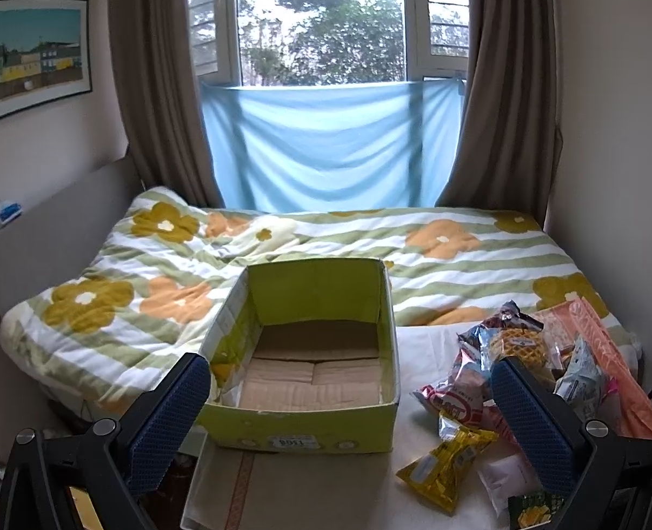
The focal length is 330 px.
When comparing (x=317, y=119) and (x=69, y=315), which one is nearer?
(x=69, y=315)

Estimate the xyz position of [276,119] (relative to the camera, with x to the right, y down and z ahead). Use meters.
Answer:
(-0.251, -0.706, 1.508)

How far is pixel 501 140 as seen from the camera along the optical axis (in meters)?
1.369

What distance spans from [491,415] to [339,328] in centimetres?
33.1

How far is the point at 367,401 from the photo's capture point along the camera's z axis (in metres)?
0.473

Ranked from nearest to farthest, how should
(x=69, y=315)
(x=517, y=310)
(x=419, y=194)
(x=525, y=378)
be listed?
1. (x=525, y=378)
2. (x=517, y=310)
3. (x=69, y=315)
4. (x=419, y=194)

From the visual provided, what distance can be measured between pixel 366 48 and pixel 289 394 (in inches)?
60.71

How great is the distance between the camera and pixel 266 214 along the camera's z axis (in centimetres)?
162.6

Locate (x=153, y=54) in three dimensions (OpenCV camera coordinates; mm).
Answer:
(-828, -969, 1168)

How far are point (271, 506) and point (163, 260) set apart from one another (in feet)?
3.432

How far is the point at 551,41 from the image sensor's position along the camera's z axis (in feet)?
3.351

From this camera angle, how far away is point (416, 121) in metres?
1.468

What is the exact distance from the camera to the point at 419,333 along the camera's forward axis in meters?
0.584

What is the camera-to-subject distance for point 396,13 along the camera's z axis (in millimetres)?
1261

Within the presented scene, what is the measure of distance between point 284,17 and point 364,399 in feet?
5.501

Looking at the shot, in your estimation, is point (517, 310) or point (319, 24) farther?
point (319, 24)

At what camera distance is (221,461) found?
0.394 meters

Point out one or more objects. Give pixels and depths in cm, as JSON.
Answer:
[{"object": "floral quilt", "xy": [299, 250], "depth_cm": 128.4}, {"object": "green cardboard box", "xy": [308, 353], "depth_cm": 57.9}]
